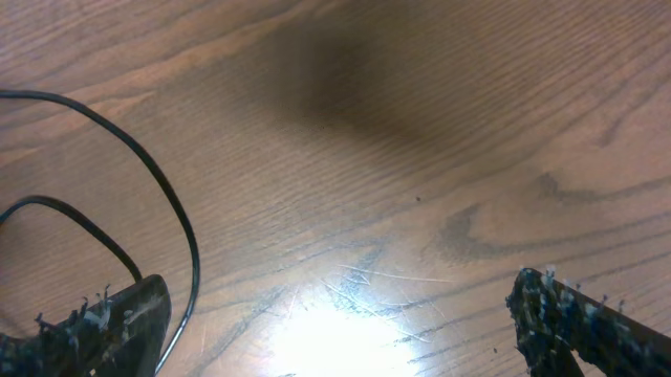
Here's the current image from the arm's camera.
(1) Any idea how far the spot at pixel [235, 348] is from the spot at pixel [51, 60] (inches)? A rough figure will do.
Solution: 11 inches
(2) depth of the spot at pixel [53, 131]
In inches, please. A rough figure will do.
Solution: 11 inches
(3) What's the distance to the spot at pixel [541, 97] from the camera position (inches)? A rough figure will do.
Solution: 10 inches
(4) Say the depth of the spot at pixel [334, 231]. In inches, please. A rough figure will do.
Solution: 10 inches
(5) Estimate depth: the spot at pixel [51, 60]. In inches, please. A rough figure will do.
Solution: 11 inches
